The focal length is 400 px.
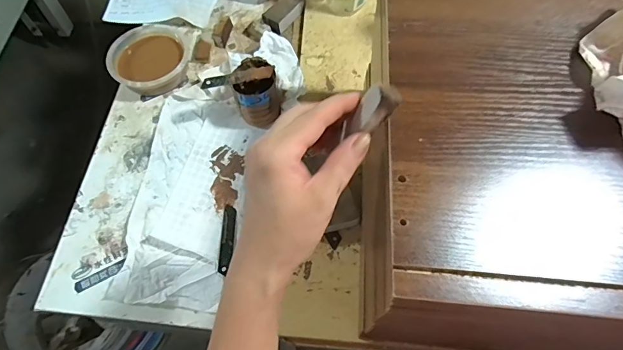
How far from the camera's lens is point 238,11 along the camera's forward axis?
714mm

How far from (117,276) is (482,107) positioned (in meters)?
0.445

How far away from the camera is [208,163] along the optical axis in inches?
22.27

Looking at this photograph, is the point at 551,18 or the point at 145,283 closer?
the point at 551,18

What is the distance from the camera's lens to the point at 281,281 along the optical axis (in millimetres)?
267

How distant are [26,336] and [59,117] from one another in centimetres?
103.4

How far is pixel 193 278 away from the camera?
48.9 cm

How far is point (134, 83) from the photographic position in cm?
59.0

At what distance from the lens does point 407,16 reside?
0.348 metres

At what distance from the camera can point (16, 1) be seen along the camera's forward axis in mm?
1415

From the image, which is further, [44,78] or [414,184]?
[44,78]

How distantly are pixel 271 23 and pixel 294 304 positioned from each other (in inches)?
18.11

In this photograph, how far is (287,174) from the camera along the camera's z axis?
25.4cm

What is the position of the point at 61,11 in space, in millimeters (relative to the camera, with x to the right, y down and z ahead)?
(-1060, -694, 1639)

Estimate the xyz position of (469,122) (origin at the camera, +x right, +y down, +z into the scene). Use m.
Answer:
(0.113, -0.037, 0.298)

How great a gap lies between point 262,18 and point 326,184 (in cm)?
50.8

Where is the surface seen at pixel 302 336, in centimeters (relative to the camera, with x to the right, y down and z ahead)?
(-1.1, 18.3, 45.4)

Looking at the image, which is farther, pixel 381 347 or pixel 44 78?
pixel 44 78

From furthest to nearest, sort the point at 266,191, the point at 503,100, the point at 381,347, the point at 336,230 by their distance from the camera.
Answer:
the point at 336,230 → the point at 381,347 → the point at 503,100 → the point at 266,191

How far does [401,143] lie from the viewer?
0.290m

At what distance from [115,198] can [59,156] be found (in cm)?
139.4

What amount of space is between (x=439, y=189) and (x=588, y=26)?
20.8cm

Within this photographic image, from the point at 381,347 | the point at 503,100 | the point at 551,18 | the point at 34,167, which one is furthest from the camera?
the point at 34,167
